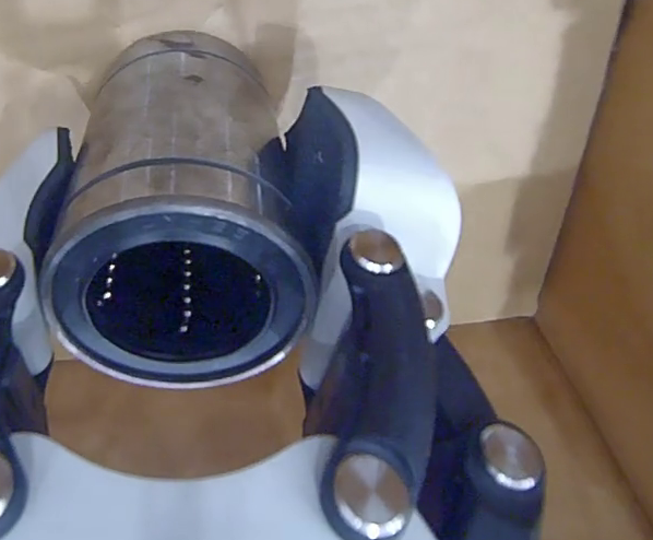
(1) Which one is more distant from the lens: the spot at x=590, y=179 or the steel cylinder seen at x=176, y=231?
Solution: The spot at x=590, y=179.
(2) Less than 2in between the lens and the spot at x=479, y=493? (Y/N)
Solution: N.
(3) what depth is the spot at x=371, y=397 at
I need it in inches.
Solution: About 3.0in.
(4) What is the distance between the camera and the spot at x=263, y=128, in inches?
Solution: About 4.3in.
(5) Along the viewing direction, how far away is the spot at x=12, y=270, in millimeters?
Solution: About 81mm.
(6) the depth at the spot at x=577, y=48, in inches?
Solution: About 6.0in.
